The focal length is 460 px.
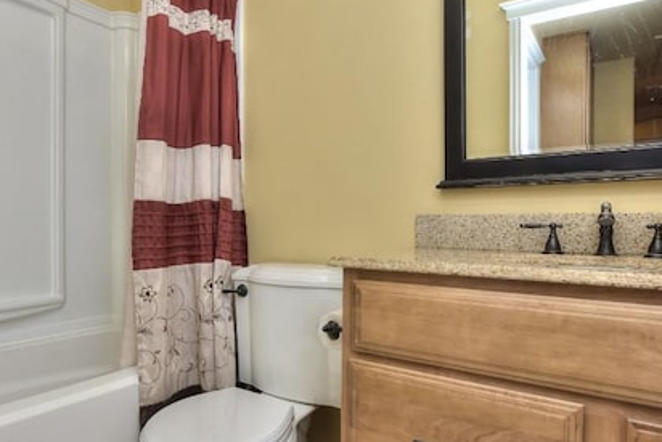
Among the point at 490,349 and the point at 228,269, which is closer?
the point at 490,349

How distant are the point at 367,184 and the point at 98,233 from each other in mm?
1215

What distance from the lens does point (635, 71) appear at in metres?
1.22

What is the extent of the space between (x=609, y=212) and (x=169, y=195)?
127cm

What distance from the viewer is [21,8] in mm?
1647

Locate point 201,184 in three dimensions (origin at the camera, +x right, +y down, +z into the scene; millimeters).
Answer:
(-469, -132, 1609)

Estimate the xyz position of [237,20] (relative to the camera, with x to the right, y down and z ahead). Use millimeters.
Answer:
(-379, -791, 1803)

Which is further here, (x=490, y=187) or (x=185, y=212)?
(x=185, y=212)

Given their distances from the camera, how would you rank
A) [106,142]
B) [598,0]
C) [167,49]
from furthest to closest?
1. [106,142]
2. [167,49]
3. [598,0]

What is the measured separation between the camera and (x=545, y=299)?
77 cm

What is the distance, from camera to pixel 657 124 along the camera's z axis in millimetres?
1179

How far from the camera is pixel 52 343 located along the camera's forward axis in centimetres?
172

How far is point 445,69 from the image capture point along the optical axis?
1.40 meters

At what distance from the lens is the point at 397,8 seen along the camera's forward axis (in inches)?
58.7

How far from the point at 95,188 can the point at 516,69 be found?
1661mm

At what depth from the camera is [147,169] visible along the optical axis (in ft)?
4.79

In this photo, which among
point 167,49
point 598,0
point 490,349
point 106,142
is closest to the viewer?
point 490,349

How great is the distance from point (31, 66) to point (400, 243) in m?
1.56

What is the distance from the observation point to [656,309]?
2.30ft

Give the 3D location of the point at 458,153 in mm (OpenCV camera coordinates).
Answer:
(358, -193, 1386)

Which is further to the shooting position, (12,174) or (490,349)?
(12,174)

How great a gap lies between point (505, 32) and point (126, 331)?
1518mm

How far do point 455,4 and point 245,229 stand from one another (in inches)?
39.8
